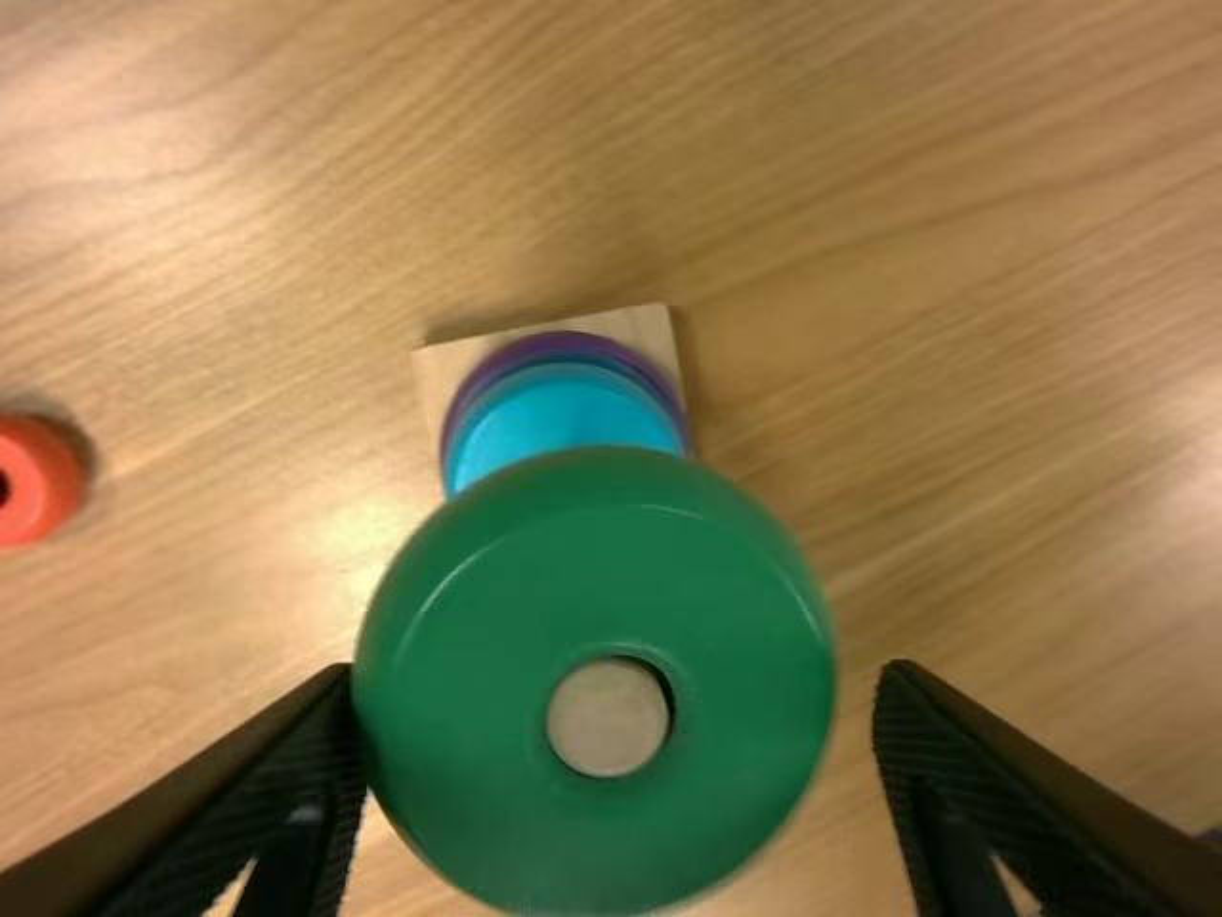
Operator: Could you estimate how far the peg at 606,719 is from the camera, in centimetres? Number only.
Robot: 8.5
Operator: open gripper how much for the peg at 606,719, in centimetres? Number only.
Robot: 1.4
